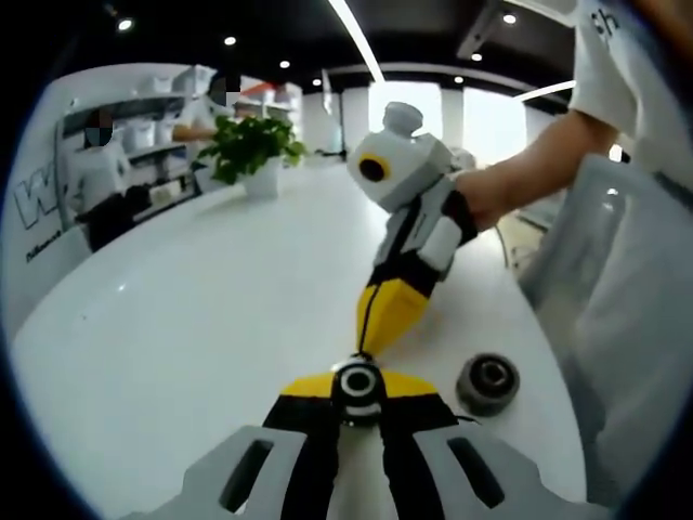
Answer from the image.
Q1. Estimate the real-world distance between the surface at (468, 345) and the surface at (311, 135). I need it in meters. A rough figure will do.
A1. ~5.35 meters

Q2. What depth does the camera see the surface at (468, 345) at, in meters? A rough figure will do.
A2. ~0.16 meters

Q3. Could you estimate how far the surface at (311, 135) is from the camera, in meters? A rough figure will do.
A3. ~4.49 meters

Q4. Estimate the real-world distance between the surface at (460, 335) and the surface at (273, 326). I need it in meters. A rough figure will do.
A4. ~0.16 meters

